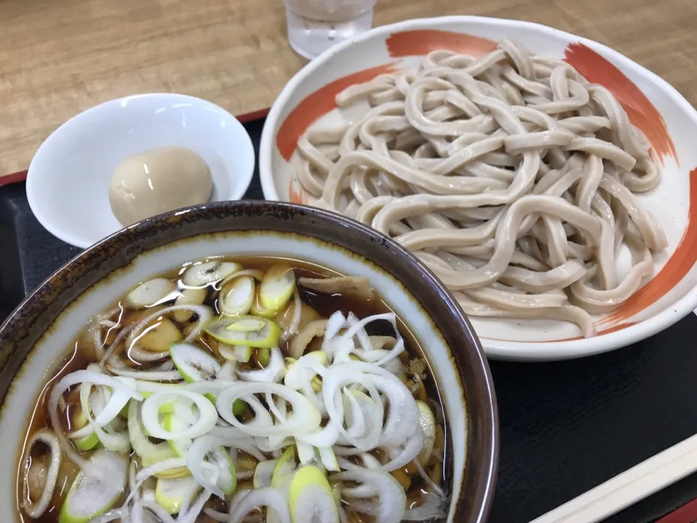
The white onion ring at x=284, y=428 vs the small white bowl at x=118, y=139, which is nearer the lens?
The white onion ring

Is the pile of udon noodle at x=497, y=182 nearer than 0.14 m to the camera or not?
No

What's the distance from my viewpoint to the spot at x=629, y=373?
0.317 m

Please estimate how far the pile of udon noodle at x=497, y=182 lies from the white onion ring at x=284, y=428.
0.178 m

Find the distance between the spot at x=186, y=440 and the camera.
0.233 m

